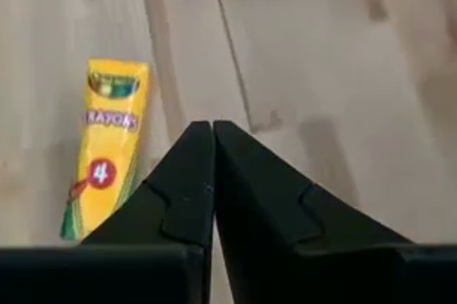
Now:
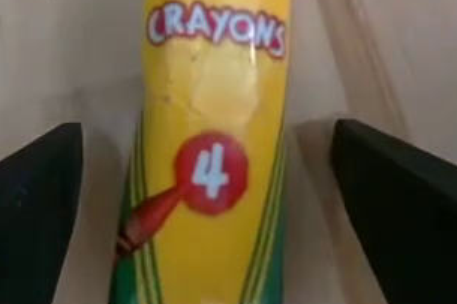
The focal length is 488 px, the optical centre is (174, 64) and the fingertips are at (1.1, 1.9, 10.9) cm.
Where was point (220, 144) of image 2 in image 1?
[105, 162]
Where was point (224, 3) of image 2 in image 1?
[110, 109]
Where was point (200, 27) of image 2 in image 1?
[100, 119]
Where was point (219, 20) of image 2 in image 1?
[108, 116]
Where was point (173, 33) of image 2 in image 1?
[90, 121]
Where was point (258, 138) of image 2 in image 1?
[121, 161]
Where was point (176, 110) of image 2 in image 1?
[90, 150]
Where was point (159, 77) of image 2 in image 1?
[85, 138]
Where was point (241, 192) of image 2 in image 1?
[113, 180]
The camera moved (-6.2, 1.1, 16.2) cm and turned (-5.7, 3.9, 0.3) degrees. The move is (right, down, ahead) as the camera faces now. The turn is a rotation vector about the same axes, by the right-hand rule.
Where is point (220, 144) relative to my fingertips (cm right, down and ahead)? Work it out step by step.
Same point in image 1: (105, 162)
Lens distortion: small
Without the rotation = (105, 162) rotated by (5.7, -3.9, -0.3) degrees = (72, 114)
Disparity in x = 72 - 220 = -148 px
Pixels from centre = 72 - 174 = -102 px
Depth = (focal length · move right - pixels from centre · move ahead) / disparity = (488 · (-6.2) - (-102) · 16.2) / (-148) = (-3025.6 - (-1652.4)) / (-148) = -1373.2 / (-148) = 9.3 cm
Right of the camera = (x - centre x) · depth / focal length = (220 - 174) · 9.3 / 488 = 0.9 cm
Down from the camera = (y - centre y) · depth / focal length = (144 - 64) · 9.3 / 488 = 1.5 cm
Offset = (right, down, depth) - fingertips = (0.9, 1.5, 9.3) - (1.1, 1.9, 10.9) = (-0.2, -0.4, -1.6) cm
Would the fingertips close on that exact spot? yes
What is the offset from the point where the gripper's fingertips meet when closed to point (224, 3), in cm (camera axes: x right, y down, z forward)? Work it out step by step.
Same point in image 1: (110, 109)
Lens distortion: small
Without the rotation = (110, 109) rotated by (5.7, -3.9, -0.3) degrees = (76, 61)
Disparity in x = 76 - 224 = -148 px
Pixels from centre = 76 - 174 = -98 px
Depth = (focal length · move right - pixels from centre · move ahead) / disparity = (488 · (-6.2) - (-98) · 16.2) / (-148) = (-3025.6 - (-1587.6)) / (-148) = -1438 / (-148) = 9.7 cm
Right of the camera = (x - centre x) · depth / focal length = (224 - 174) · 9.7 / 488 = 1.0 cm
Down from the camera = (y - centre y) · depth / focal length = (3 - 64) · 9.7 / 488 = -1.2 cm
Offset = (right, down, depth) - fingertips = (1.0, -1.2, 9.7) - (1.1, 1.9, 10.9) = (-0.1, -3.1, -1.2) cm
Would the fingertips close on that exact spot? no
